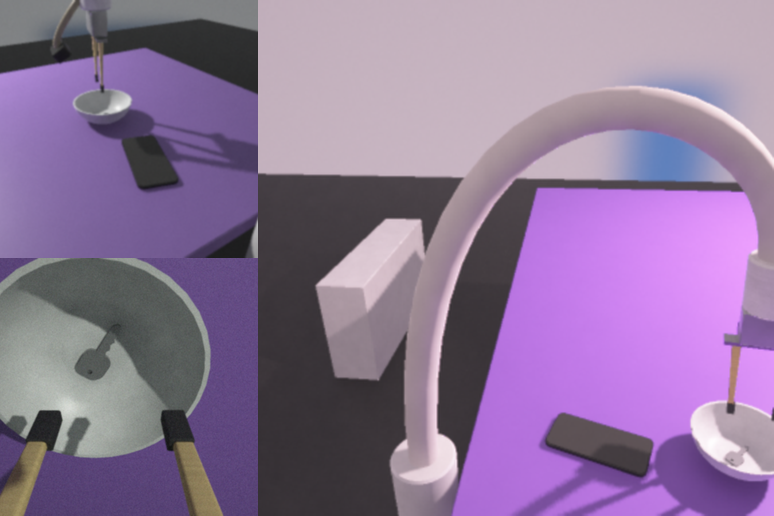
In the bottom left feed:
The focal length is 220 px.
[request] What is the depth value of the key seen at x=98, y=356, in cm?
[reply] About 15.8cm.
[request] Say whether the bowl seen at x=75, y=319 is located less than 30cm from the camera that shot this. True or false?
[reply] True.
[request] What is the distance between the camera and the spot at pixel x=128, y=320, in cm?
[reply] About 14.9cm.
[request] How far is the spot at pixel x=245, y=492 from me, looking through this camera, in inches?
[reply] About 11.7in.
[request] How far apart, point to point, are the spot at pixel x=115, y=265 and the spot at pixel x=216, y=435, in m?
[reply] About 0.190m.
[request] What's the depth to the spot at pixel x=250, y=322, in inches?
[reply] About 6.4in.
